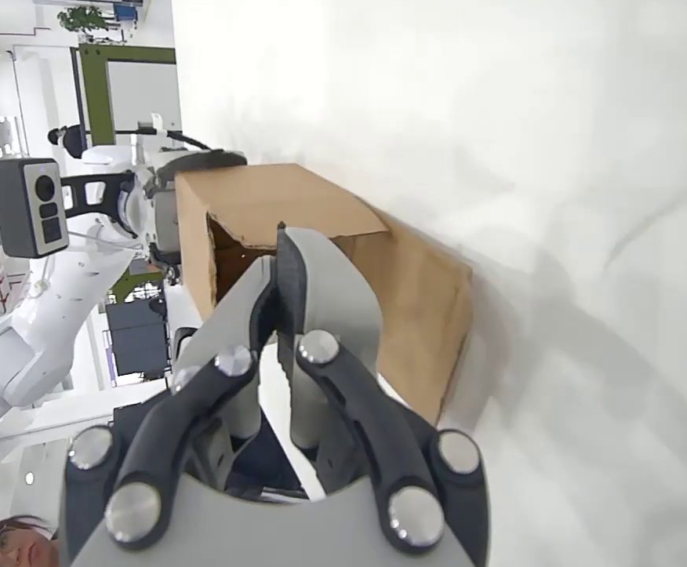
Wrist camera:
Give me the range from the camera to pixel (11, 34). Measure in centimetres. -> Maybe 438.0 centimetres.
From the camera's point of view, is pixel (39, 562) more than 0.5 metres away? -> yep
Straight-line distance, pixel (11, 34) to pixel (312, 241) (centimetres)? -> I get 753.3 centimetres.
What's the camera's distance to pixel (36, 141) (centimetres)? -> The camera is 522.5 centimetres from pixel (36, 141).
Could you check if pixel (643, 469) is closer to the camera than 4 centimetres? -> nope
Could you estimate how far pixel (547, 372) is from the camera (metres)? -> The depth is 0.124 metres.
